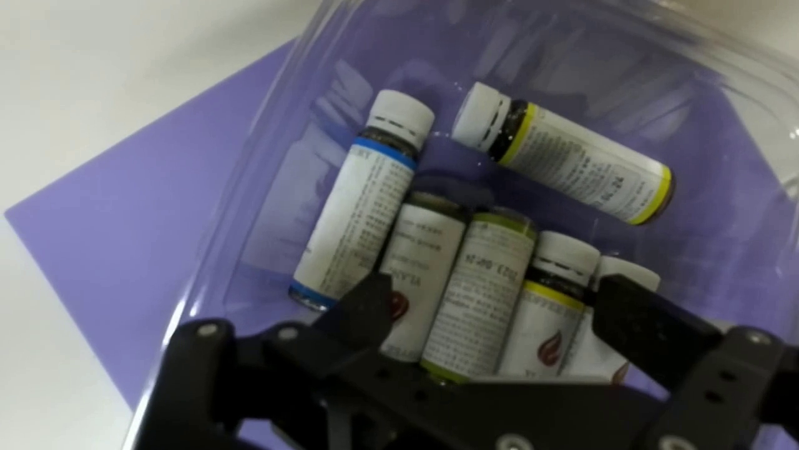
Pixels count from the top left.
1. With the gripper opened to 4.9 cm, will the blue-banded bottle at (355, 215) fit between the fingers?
Yes.
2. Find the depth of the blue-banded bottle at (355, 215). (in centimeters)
Around 15 cm.
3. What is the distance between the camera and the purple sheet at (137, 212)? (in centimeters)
Around 17 cm.
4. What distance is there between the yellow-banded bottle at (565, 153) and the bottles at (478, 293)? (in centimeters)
Around 6 cm.
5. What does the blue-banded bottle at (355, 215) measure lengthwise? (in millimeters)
Around 78 mm.
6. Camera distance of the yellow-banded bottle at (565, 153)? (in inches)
Around 6 in.
